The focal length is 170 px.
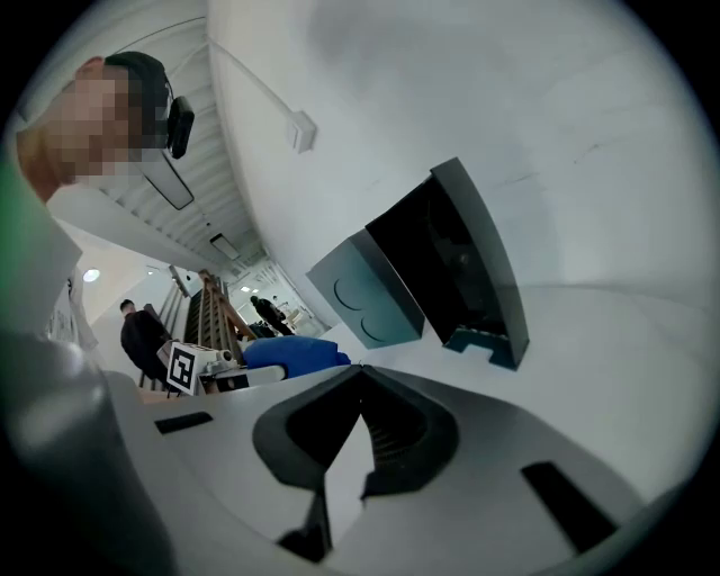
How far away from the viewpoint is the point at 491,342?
20.5 centimetres

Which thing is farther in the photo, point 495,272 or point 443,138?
point 443,138

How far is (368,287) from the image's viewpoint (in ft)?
1.02

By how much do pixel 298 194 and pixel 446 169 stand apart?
712mm

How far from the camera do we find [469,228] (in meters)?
0.11

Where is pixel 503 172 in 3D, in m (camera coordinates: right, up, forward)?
(0.196, 0.149, 0.166)

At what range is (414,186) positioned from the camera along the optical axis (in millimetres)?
288

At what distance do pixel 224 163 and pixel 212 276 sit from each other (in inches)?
94.92

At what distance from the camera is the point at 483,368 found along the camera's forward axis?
18.4 centimetres

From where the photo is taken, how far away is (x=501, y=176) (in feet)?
0.56

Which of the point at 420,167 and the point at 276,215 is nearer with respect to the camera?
the point at 420,167

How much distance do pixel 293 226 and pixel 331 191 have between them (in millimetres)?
630

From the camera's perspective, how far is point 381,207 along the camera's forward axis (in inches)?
15.20

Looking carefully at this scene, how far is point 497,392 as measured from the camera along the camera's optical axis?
0.14 metres

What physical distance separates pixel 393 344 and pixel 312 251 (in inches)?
32.81

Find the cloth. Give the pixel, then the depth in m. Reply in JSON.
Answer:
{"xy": [294, 353], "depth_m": 0.225}

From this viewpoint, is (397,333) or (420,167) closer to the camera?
(420,167)

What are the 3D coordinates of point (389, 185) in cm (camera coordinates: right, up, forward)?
(6.3, 20.5, 32.7)
